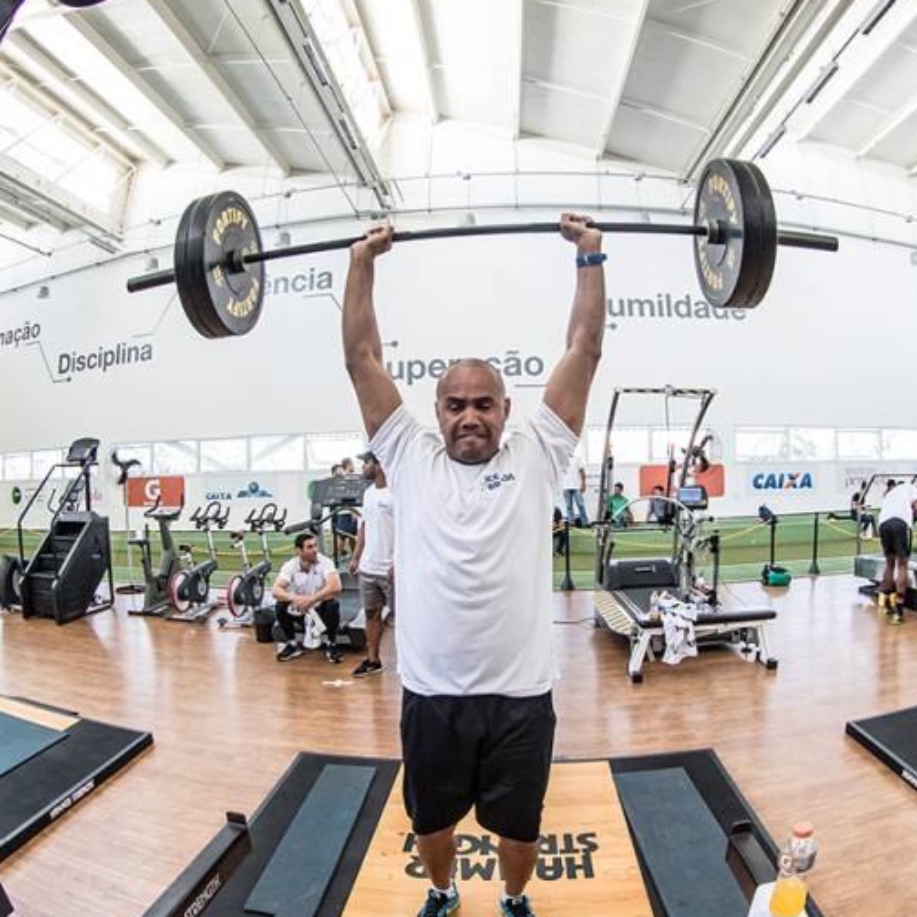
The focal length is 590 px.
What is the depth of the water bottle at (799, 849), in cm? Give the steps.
Opposite edges: (808, 823), (796, 874)
Physical span ~ 10.7 cm
Span in pixels = sqrt((808 - 796)**2 + (874 - 823)**2) = 52 px
Distance from the camera = focal length * physical span / span in pixels = 590 * 10.7 / 52 = 121.4 cm
